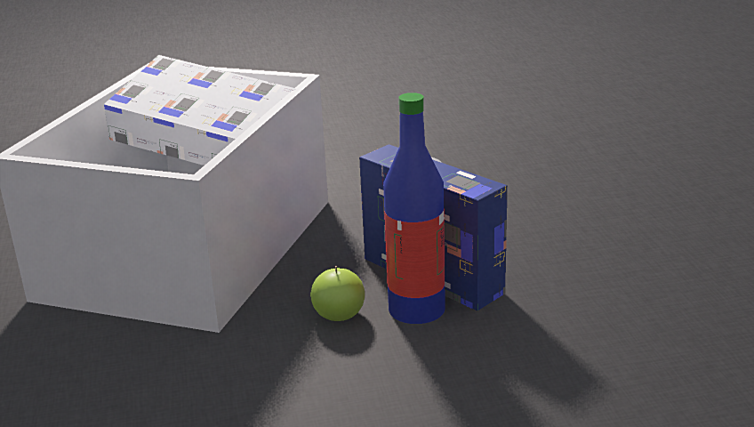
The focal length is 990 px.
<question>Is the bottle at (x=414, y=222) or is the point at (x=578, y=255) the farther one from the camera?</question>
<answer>The point at (x=578, y=255) sits farther back.</answer>
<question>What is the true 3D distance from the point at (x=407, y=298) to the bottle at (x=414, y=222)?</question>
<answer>That's roughly 0.11 m.</answer>
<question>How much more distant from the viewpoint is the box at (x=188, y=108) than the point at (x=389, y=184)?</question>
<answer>Approximately 0.20 m.</answer>
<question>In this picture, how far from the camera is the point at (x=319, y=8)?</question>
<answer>2.72 m.</answer>
